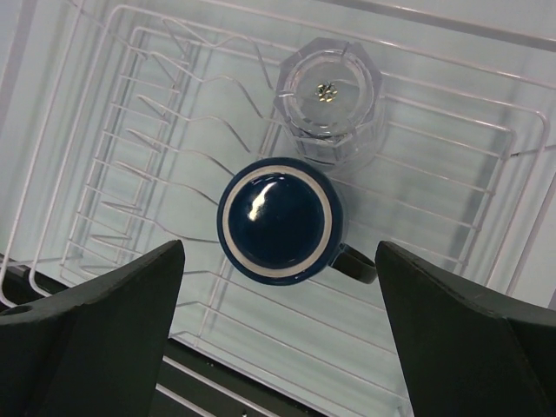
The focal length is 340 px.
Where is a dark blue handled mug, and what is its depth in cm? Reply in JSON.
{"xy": [281, 223], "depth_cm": 21.5}
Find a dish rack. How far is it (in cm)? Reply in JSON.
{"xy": [157, 110], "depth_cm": 35.7}
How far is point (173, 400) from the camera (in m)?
0.339
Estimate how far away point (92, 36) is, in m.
0.377
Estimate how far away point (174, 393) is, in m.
0.342
